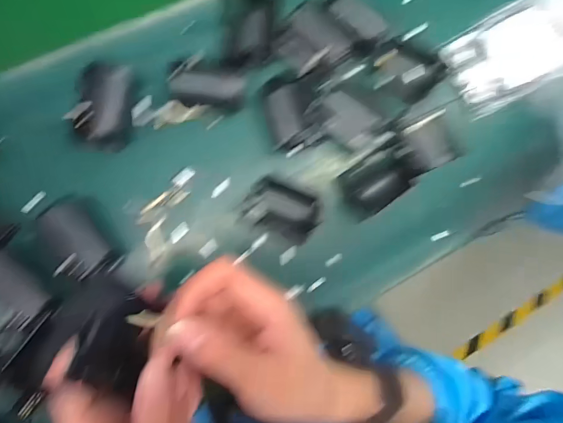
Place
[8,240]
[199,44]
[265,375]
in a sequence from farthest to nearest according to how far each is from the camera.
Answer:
1. [199,44]
2. [8,240]
3. [265,375]

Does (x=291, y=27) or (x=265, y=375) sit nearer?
(x=265, y=375)

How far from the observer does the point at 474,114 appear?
404 mm

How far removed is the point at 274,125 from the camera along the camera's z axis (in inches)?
14.04

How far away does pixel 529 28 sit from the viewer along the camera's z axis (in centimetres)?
38.8

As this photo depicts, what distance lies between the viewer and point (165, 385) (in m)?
0.199

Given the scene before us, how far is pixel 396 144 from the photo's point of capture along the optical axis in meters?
0.371

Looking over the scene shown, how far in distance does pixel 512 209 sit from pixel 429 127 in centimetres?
15.3

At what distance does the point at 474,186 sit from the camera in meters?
0.408

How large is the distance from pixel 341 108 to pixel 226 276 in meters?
0.239

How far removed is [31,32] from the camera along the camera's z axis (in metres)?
0.617

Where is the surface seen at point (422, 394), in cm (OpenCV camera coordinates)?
(12.3, 16.1, 30.9)

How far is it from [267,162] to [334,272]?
135mm

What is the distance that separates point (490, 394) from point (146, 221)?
14.29 inches

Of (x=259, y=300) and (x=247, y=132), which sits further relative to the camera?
(x=247, y=132)

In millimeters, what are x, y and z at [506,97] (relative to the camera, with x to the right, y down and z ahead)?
(252, -128, 396)

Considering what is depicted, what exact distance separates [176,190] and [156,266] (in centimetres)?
7.6

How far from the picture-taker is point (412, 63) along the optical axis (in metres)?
0.392

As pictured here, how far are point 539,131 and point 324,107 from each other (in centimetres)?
24.5

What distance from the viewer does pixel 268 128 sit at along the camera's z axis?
35.7 centimetres

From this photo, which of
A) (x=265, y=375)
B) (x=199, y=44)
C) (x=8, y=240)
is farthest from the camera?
(x=199, y=44)

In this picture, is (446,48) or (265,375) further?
(446,48)

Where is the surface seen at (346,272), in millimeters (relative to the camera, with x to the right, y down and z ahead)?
(68, 64, 372)
